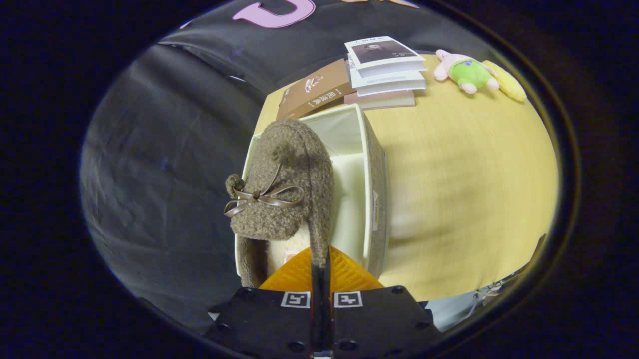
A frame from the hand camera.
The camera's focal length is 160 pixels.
Query: what is distance of pixel (227,263) to the camera
Report lengths in cm.
Result: Seen from the camera, pixel (227,263) lies at a depth of 57.5 centimeters.
Query: Looking from the camera, how much further away is the brown book at (314,89) than the brown fuzzy shoe at (284,189), in cm?
Result: The brown book at (314,89) is farther from the camera than the brown fuzzy shoe at (284,189) by 25.0 centimeters.
Query: Work out how much farther pixel (443,154) lies from the camera than pixel (355,303) does. Report lengths in cm.
Result: From the viewpoint, pixel (443,154) is farther than pixel (355,303) by approximately 19.3 centimeters.
